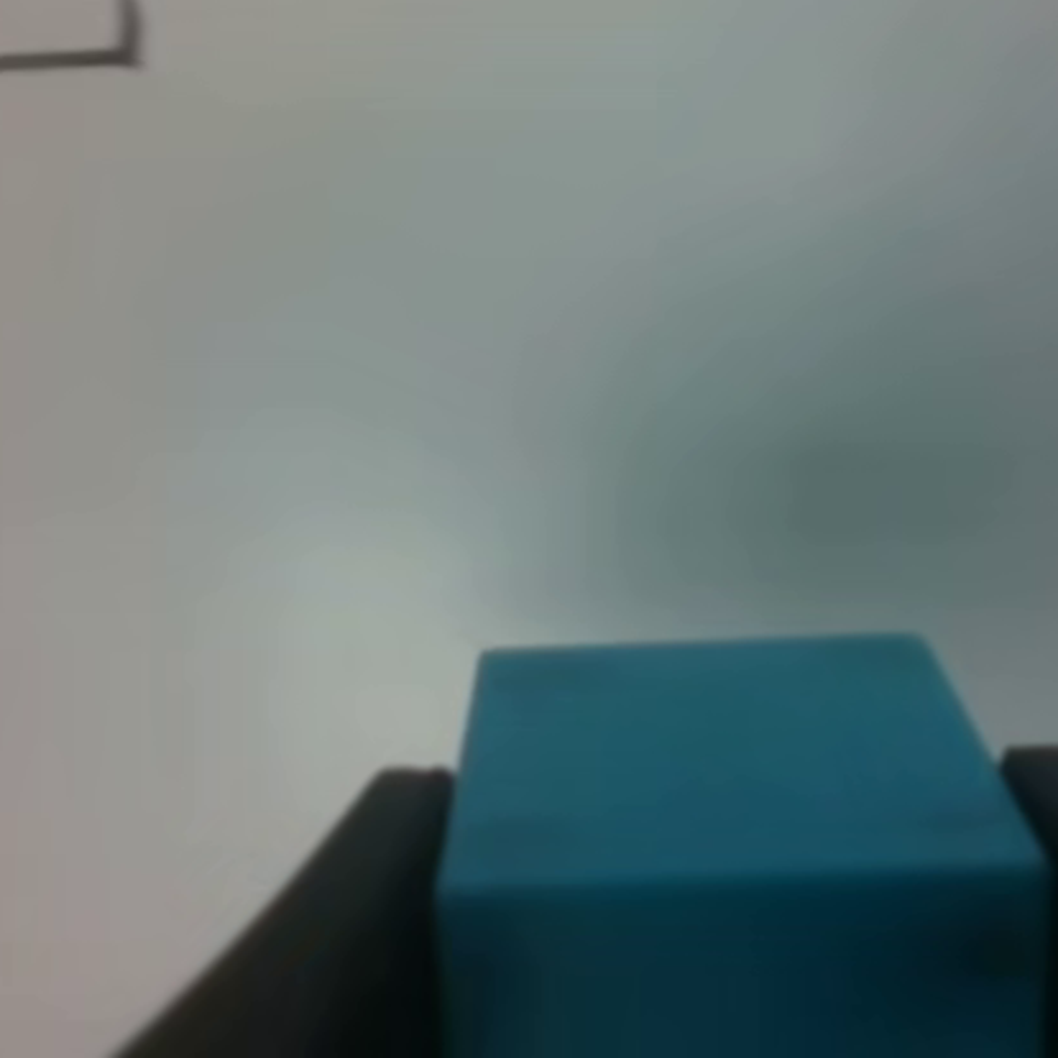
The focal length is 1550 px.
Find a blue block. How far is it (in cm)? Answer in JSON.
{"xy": [750, 847], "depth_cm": 10.5}
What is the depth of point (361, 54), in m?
0.231
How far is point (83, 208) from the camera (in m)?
0.234
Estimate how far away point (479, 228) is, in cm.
23.2
